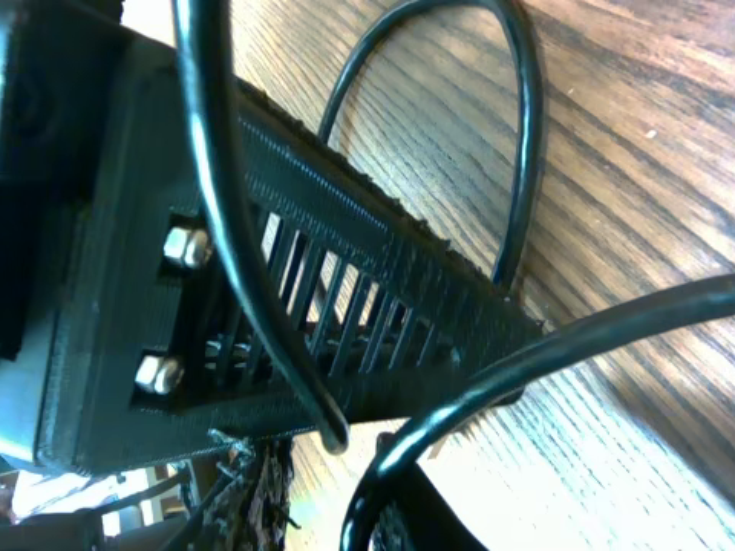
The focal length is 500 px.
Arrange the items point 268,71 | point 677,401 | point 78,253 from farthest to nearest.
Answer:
point 268,71 → point 677,401 → point 78,253

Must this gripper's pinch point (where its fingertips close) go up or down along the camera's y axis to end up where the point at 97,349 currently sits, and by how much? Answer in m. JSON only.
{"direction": "up", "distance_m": 0.024}

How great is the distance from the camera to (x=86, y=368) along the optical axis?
0.224ft

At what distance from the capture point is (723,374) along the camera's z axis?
3.21 inches

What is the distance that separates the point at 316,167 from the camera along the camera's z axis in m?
0.071

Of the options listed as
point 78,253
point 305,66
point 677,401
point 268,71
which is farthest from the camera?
point 268,71

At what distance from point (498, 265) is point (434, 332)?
1.38 inches

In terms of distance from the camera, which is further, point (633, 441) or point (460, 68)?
point (460, 68)

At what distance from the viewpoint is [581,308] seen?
4.02 inches

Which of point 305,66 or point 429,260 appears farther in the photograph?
point 305,66

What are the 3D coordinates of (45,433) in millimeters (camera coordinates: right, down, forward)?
(-48, 24, 71)

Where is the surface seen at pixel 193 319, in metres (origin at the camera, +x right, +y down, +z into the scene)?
(-0.027, 0.007, 0.075)

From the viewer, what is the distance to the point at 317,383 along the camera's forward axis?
0.072 metres

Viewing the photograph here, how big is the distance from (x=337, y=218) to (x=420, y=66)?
8.4 cm

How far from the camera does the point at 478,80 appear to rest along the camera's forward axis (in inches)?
4.76

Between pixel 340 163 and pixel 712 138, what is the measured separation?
2.29 inches

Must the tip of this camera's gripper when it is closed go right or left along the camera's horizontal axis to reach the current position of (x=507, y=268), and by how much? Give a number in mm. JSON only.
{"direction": "right", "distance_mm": 37}

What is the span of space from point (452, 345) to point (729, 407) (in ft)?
0.142

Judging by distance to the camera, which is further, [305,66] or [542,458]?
[305,66]

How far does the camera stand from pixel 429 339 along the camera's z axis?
8.7 cm

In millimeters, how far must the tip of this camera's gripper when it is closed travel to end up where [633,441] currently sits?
56

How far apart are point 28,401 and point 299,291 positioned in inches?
1.71

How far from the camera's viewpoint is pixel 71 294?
0.066 meters

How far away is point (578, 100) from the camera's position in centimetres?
9.9

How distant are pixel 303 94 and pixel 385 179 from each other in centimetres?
7.1

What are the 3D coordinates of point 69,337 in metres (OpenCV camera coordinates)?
(-0.042, 0.009, 0.067)

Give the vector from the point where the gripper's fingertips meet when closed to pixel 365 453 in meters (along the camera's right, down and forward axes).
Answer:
(0.005, 0.030, 0.086)
